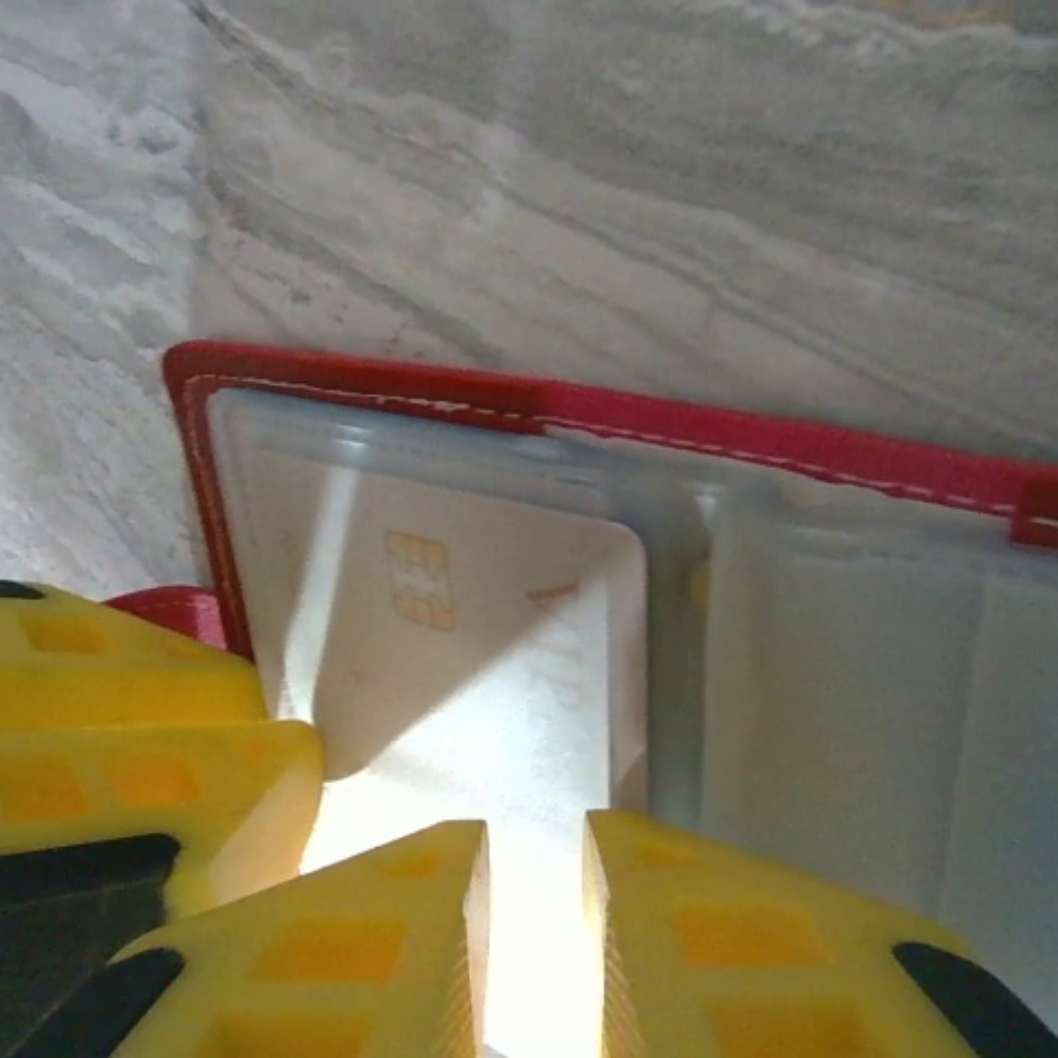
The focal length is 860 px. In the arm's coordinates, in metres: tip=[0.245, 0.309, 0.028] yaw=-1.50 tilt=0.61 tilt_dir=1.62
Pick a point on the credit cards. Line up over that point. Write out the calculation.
Credit cards: pixel (481, 662)
Going straight down, the gripper lands at: (562, 828)
Offset right in the image ≈ -0.011 m
Offset up in the image ≈ 0.019 m
Image right, in the arm's axes = (cos(yaw), sin(yaw)) = (cos(-1.50), sin(-1.50)) = (0.071, -0.997)
Image up, in the arm's axes = (-sin(yaw), cos(yaw)) = (0.997, 0.071)
Move = offset right × image right + offset up × image up = -0.011 × (0.071, -0.997) + 0.019 × (0.997, 0.071) = (0.018, 0.012) m
Goal = tip + move = (0.245, 0.309) + (0.018, 0.012) = (0.263, 0.321) m
Distance to move = √(0.018² + 0.012²) = 0.022 m
Lined up before moving (within 0.02 m)? 0.022 ≥ 0.02, so no
